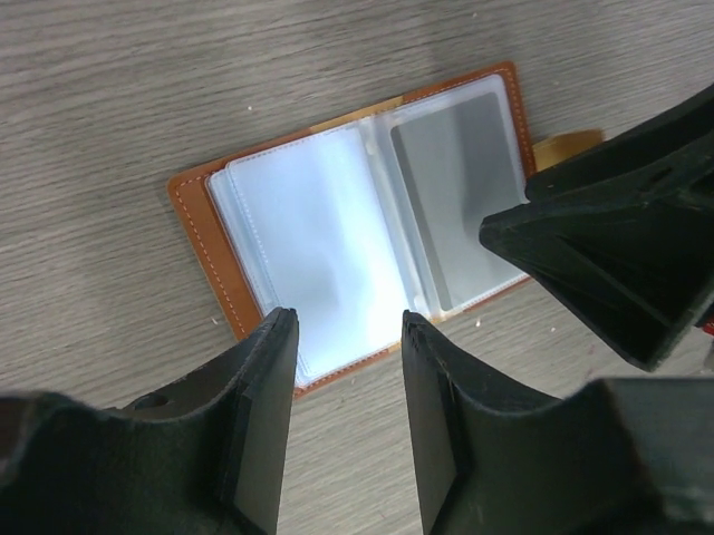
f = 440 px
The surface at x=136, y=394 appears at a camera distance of 17.3 cm.
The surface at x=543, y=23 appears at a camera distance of 20.0 cm.
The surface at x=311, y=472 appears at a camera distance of 20.7 cm.
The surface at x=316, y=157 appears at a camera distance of 16.8 cm.
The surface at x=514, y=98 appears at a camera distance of 19.7 cm.
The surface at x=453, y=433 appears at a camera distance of 7.2 cm.
